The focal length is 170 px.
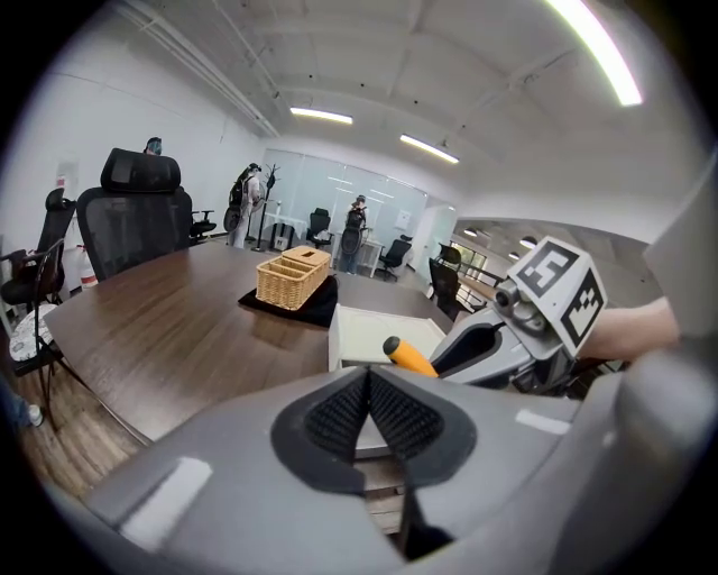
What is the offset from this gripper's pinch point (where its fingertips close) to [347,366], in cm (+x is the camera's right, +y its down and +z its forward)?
(-3.0, 7.1, 13.2)

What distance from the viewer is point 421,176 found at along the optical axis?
3.46 metres

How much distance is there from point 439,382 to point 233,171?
172.58 inches

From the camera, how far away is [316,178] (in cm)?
340.1

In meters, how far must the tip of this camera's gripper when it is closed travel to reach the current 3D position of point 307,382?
0.05

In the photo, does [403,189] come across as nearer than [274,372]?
No

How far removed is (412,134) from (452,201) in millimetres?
1843

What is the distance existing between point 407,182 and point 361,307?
398.7 centimetres

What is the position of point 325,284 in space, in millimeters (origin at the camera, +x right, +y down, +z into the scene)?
(-130, -1, 610)

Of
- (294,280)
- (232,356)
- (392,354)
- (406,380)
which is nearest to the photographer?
(406,380)

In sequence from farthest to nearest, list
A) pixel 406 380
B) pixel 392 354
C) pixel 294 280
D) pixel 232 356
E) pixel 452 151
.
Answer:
pixel 452 151, pixel 294 280, pixel 232 356, pixel 392 354, pixel 406 380

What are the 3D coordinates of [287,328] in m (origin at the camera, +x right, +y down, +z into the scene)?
(-0.162, 0.096, 0.348)

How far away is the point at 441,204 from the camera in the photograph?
378.0cm

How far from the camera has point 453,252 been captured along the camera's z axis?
4.775 ft

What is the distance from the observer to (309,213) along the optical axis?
362.5cm

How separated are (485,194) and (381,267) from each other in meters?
2.99

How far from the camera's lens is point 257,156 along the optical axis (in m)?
3.07

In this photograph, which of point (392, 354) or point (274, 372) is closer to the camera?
point (392, 354)

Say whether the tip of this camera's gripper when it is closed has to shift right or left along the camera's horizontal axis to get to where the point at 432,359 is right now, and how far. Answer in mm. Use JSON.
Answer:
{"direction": "right", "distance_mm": 74}

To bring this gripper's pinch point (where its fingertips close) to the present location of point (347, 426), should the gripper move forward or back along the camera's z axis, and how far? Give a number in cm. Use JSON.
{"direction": "back", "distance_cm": 3.4}

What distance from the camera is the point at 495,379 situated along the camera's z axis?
0.12 metres

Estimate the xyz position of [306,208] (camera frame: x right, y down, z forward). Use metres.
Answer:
(-1.249, -1.755, 3.580)

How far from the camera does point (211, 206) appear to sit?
237.4 centimetres

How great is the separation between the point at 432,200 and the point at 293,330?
445.8 centimetres

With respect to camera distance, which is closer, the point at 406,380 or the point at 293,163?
the point at 406,380

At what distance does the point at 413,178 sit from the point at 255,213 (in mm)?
3713

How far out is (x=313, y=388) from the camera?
7.3 cm
